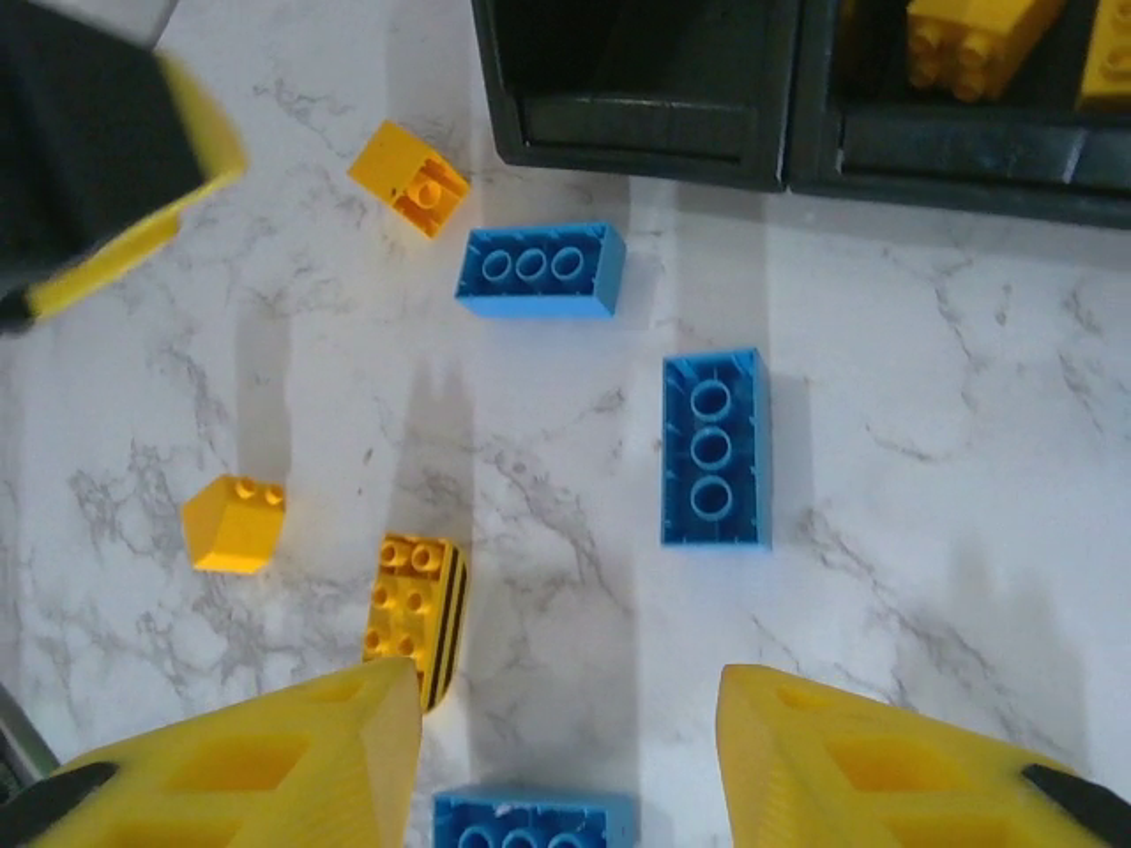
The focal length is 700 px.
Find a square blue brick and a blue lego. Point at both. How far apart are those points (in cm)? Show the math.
Square blue brick: pixel (478, 817), depth ≈ 22.5 cm
Blue lego: pixel (523, 272), depth ≈ 27.5 cm
Offset across the image ≈ 18.9 cm
Depth offset = 27.5 − 22.5 = 5.0 cm
Distance = √(offset across the image² + depth offset²) = √(18.9² + 5.0²) = 19.6 cm
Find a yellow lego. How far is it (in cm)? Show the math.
Pixel: (398, 166)
Opposite edges: (368, 144), (454, 210)
Apparent span = √((454 − 368)² + (210 − 144)²) = 108 px
True span ≈ 4.8 cm
Distance from the camera = focal length × true span / apparent span = 700 × 4.8 / 108 = 31.1 cm
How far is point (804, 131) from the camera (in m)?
0.21
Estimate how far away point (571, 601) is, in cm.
25.2
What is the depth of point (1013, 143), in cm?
18.6
